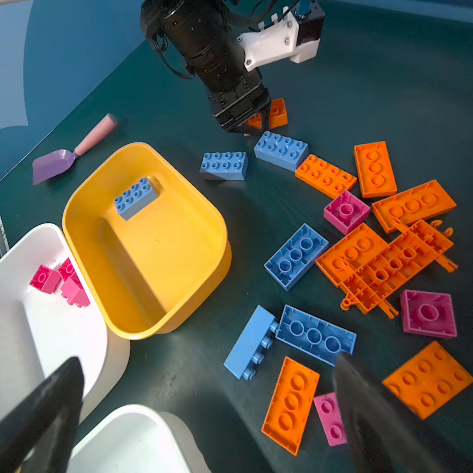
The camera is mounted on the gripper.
Should a centred tool travel away from or towards the right side of the frame to grab the yellow container at pixel (154, 261)?
1) towards
2) away from
Answer: 2
If y increases upward from the bottom of the image, is the y of the blue brick at pixel (291, 261) minus the y of the orange brick at pixel (288, 411) positive or negative?
1) positive
2) negative
Answer: 1
